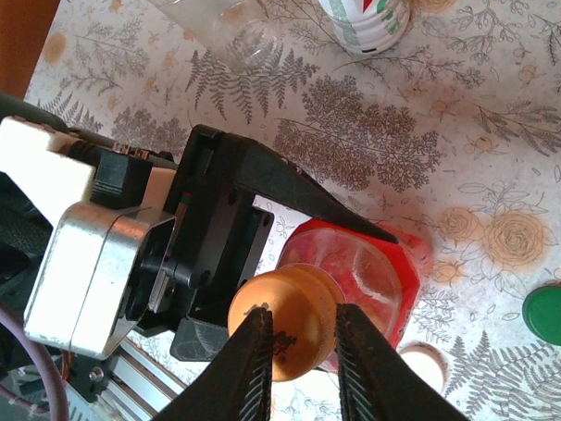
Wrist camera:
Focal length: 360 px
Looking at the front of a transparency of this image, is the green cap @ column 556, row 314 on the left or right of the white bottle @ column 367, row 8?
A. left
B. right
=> B
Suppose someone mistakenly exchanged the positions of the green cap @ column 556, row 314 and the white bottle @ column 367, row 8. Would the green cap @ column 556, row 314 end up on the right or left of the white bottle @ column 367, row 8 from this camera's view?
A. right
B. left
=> B
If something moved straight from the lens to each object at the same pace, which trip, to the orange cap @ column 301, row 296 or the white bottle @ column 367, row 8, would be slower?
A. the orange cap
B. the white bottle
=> B
